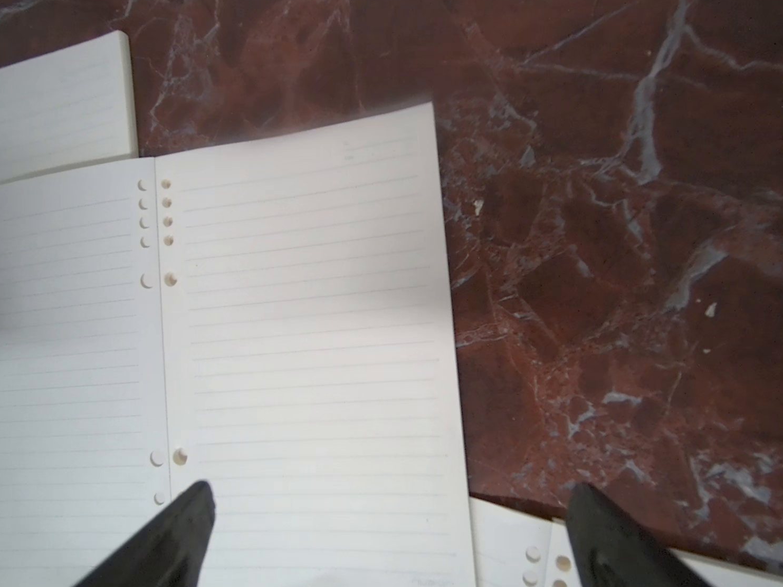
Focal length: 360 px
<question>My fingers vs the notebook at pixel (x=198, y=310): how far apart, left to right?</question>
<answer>left: 10.3 cm</answer>
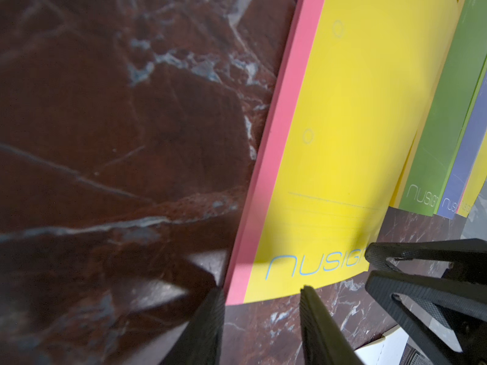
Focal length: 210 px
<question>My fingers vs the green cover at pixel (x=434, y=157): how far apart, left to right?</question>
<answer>right: 18.4 cm</answer>
